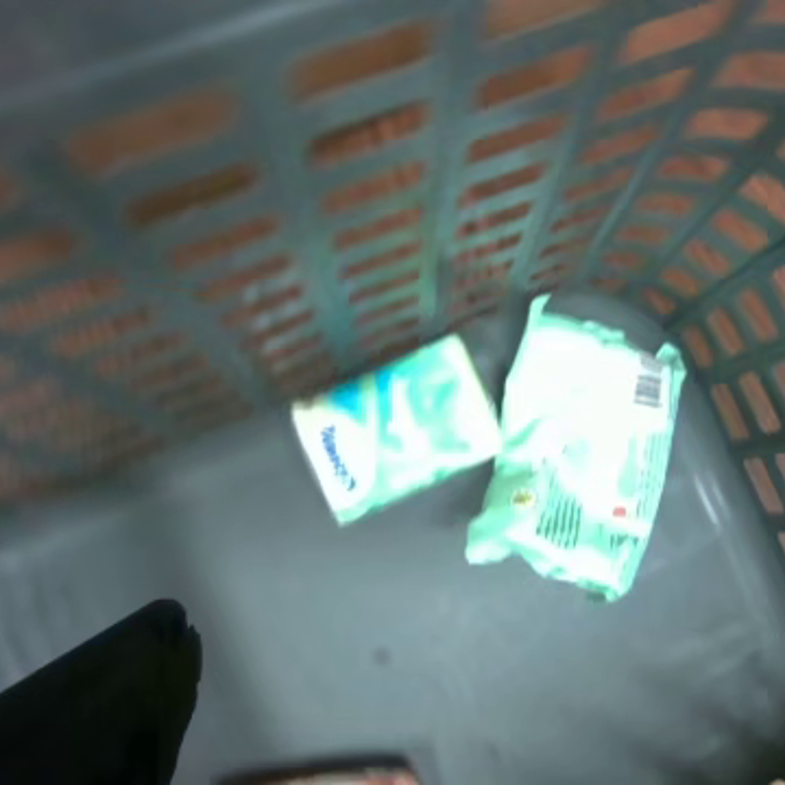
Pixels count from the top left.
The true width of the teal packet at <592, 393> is 7 cm.
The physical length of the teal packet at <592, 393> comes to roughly 11 cm.
